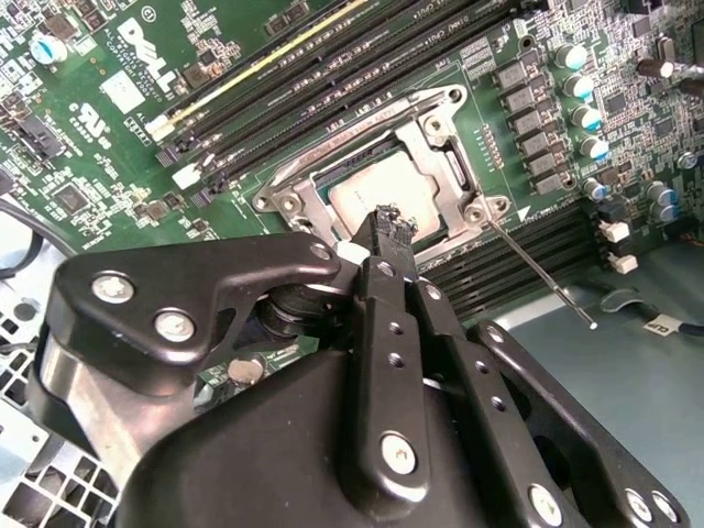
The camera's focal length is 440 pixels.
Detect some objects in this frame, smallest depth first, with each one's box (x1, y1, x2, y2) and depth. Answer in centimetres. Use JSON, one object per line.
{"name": "silver cylindrical capacitor", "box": [29, 35, 68, 66], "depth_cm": 15.4}
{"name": "silver cylindrical capacitor", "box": [554, 44, 588, 70], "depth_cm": 16.2}
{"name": "black RAM slot", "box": [210, 9, 508, 193], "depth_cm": 16.4}
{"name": "silver cylindrical capacitor", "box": [636, 58, 674, 79], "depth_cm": 16.4}
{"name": "silver cylindrical capacitor", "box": [562, 74, 595, 99], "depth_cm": 16.7}
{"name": "black RAM slot", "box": [173, 0, 468, 153], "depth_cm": 16.8}
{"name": "silver cylindrical capacitor", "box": [571, 105, 603, 131], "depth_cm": 17.4}
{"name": "green motherboard", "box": [0, 0, 704, 255], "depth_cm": 17.7}
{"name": "silver cylindrical capacitor", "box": [580, 136, 609, 161], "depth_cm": 18.1}
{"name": "silver cylindrical capacitor", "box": [582, 178, 607, 202], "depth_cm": 19.1}
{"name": "black cable", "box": [0, 199, 77, 257], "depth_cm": 19.1}
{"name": "silver cylindrical capacitor", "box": [647, 182, 676, 207], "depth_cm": 19.4}
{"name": "silver cylindrical capacitor", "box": [651, 204, 679, 223], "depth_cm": 19.8}
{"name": "black cable", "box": [579, 279, 704, 337], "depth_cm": 19.9}
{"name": "black cable", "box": [0, 231, 44, 280], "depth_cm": 20.8}
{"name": "black RAM slot", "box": [425, 204, 604, 320], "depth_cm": 21.3}

